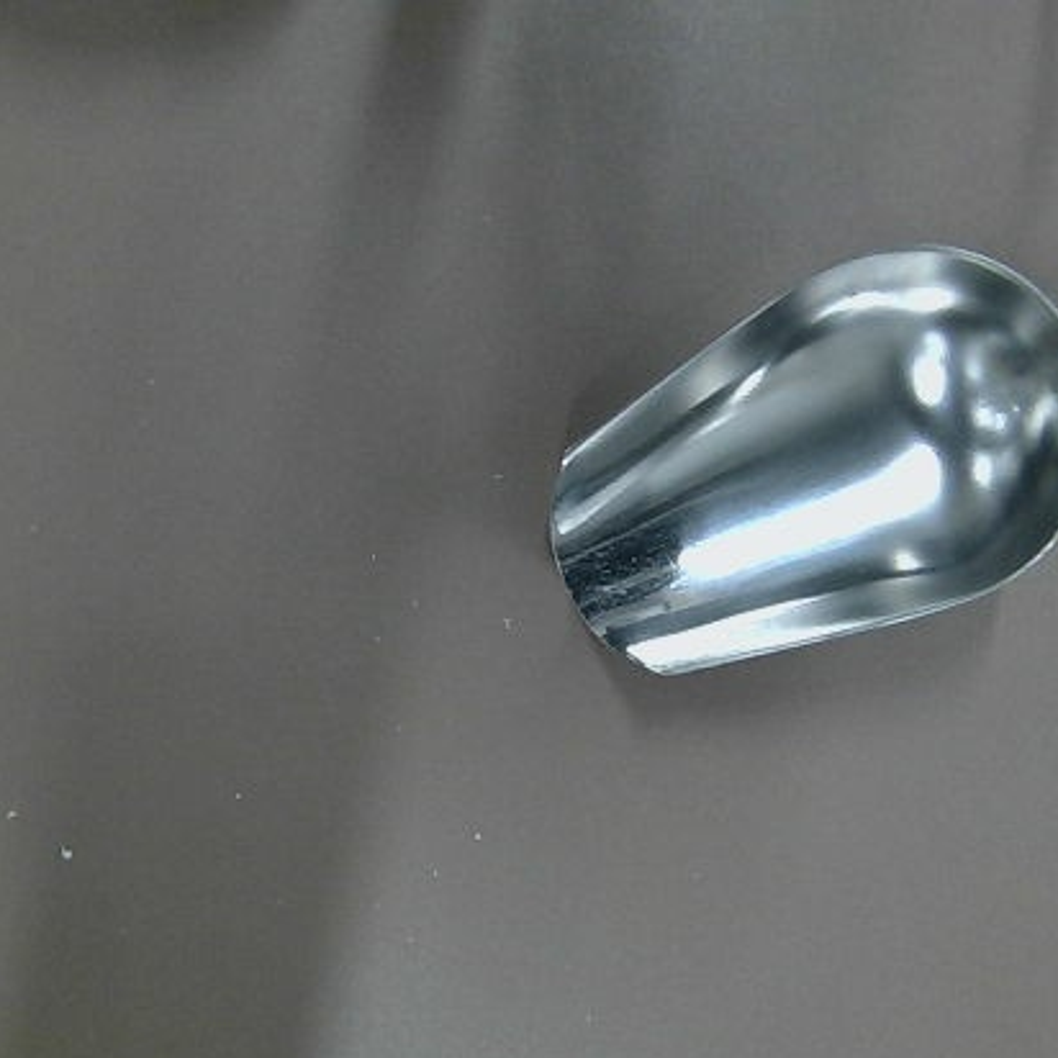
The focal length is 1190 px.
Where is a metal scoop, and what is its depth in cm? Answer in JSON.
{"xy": [874, 450], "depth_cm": 33.0}
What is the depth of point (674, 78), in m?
0.36
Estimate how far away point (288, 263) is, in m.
0.35
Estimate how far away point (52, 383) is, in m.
0.35
